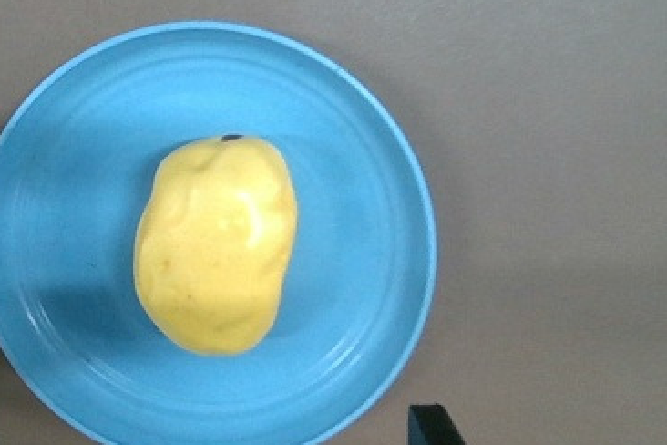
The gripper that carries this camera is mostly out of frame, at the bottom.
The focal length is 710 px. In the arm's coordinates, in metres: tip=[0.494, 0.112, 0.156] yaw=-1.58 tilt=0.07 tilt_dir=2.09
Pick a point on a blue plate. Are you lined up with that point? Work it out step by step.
Blue plate: pixel (81, 150)
Spot straight below the gripper: (235, 280)
Error right in the picture ≈ -0.069 m
Error up in the picture ≈ 0.045 m
Picture right, in the arm's axes = (cos(yaw), sin(yaw)) = (cos(-1.58), sin(-1.58)) = (-0.009, -1.000)
Picture up, in the arm's axes = (-sin(yaw), cos(yaw)) = (1.000, -0.009)
Move = error right * picture right + error up * picture up = -0.069 * (-0.009, -1.000) + 0.045 * (1.000, -0.009) = (0.046, 0.069) m
New position = tip + move = (0.494, 0.112) + (0.046, 0.069) = (0.540, 0.181) m
Distance to move = sqrt(0.046^2 + 0.069^2) = 0.083 m
Lined up (within 0.02 m)? 0.083 >= 0.02, so no
